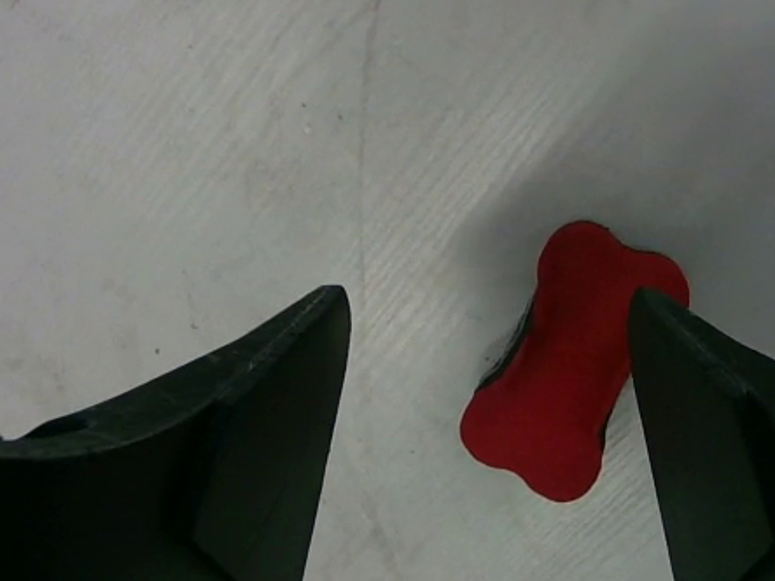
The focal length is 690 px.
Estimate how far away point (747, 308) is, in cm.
18.5
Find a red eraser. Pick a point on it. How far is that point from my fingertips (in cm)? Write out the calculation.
Where the fingertips would meet: at (476, 294), depth ≈ 14.9 cm
Red eraser: at (537, 412), depth ≈ 16.8 cm
Ahead = object depth - fingertip depth = 16.8 - 14.9 = 1.9 cm
Right of the fingertips ≈ 1.5 cm
Down from the fingertips ≈ 3.1 cm
Total distance = √(ahead² + right² + down²) = √(1.9² + 1.5² + 3.1²) = 3.9 cm
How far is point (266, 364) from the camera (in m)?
0.099
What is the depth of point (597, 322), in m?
0.164
